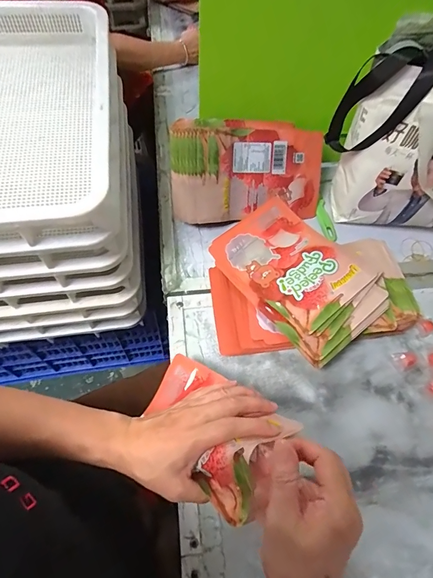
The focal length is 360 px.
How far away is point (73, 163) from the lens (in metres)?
0.534

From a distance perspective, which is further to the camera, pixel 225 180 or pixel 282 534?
pixel 225 180

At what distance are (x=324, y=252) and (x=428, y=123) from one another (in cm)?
22.6

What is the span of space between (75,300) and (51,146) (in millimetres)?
260

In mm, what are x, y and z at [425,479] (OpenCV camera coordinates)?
(286, 259, 487)

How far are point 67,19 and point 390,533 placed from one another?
964 millimetres

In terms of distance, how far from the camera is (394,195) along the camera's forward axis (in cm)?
60.7

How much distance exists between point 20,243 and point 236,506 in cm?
41.6

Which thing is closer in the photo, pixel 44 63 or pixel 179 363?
pixel 179 363

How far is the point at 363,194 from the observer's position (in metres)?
0.624

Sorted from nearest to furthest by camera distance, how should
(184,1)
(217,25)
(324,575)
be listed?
1. (324,575)
2. (217,25)
3. (184,1)

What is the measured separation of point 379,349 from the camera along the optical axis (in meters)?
0.576

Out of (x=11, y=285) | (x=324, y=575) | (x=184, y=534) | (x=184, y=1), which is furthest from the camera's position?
(x=184, y=1)

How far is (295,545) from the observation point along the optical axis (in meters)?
0.265

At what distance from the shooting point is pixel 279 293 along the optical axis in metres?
0.552

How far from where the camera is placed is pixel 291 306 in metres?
0.529

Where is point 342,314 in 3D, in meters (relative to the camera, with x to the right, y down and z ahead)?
(0.183, 0.037, 0.521)

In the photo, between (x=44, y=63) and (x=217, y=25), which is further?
(x=44, y=63)

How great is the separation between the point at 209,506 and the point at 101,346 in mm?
666

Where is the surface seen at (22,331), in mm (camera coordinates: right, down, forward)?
(-392, 85, 722)

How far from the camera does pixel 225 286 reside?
0.599 metres

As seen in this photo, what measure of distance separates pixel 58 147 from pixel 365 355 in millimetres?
578

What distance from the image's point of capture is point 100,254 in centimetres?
55.6
